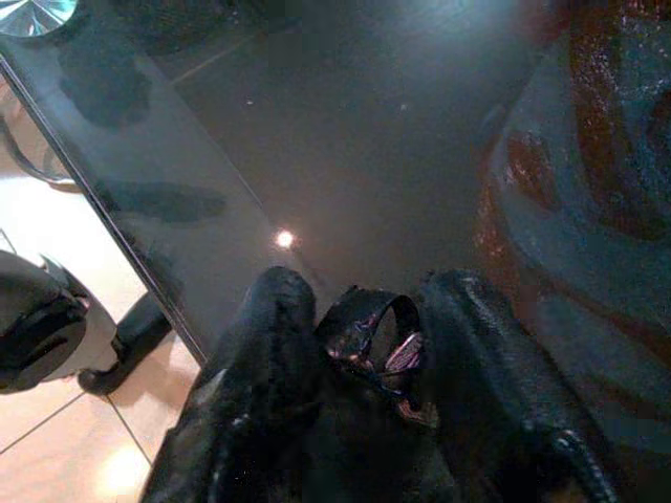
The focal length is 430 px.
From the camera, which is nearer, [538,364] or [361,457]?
[538,364]

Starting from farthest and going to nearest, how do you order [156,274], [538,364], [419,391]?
1. [156,274]
2. [419,391]
3. [538,364]

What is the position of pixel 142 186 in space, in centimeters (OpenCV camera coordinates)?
(-6.7, -2.1, 14.9)

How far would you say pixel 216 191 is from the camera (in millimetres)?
147

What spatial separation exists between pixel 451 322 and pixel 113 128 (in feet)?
0.47

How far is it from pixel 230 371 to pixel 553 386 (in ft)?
0.16

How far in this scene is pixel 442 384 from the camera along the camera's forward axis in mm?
82

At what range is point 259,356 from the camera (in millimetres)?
68

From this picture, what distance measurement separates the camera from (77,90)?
0.17 meters

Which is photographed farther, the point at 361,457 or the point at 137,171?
the point at 137,171

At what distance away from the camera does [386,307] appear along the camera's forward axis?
92mm

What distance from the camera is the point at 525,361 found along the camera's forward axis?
0.06 m

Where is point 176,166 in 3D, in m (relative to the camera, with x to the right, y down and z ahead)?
(-0.056, -0.029, 0.153)

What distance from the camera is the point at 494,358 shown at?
67mm

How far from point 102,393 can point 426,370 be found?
0.76 meters

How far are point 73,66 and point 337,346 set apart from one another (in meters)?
0.16

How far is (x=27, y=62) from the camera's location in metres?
0.17

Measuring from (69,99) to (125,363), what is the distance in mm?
642

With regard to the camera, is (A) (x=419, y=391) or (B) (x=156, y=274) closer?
(A) (x=419, y=391)

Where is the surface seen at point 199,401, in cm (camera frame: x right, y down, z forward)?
(-2.0, 2.3, 6.4)

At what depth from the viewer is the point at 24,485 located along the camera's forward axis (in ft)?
2.15

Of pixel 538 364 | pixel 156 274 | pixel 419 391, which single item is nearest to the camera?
pixel 538 364

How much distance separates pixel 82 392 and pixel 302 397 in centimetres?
78.6
